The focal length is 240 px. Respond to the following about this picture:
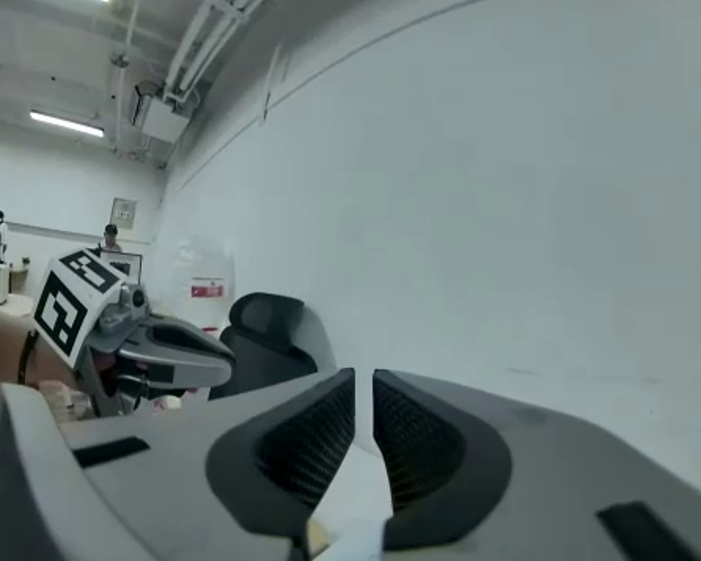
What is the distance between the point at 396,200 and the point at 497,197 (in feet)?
0.877

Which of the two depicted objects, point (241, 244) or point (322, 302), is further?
point (241, 244)

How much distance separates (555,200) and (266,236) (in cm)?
106.5

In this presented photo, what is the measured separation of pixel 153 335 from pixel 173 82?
9.045ft

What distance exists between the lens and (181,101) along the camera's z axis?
5.751ft

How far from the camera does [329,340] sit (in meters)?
0.771

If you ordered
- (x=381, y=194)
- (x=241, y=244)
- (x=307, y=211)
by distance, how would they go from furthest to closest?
(x=241, y=244) > (x=307, y=211) > (x=381, y=194)

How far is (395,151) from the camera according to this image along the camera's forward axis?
2.074ft

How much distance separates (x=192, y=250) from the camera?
3.709ft

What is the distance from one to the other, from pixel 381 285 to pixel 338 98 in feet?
2.535

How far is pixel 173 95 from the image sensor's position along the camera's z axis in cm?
162.7

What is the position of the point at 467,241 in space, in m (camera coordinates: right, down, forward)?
(0.271, -0.088, 0.505)

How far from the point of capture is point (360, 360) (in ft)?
2.254

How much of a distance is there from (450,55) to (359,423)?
1167 millimetres

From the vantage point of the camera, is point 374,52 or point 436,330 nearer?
point 436,330

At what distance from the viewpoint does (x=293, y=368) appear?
2.347ft

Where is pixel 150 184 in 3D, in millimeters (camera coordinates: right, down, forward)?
(-4266, -1910, 3944)

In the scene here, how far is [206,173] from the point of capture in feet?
6.069

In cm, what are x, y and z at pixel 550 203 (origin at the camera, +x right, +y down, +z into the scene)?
(41.7, -15.3, 38.3)

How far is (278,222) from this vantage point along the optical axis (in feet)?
3.260

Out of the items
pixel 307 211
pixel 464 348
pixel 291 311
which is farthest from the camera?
pixel 307 211

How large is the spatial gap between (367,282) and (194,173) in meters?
2.621

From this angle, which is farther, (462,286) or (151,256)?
(151,256)
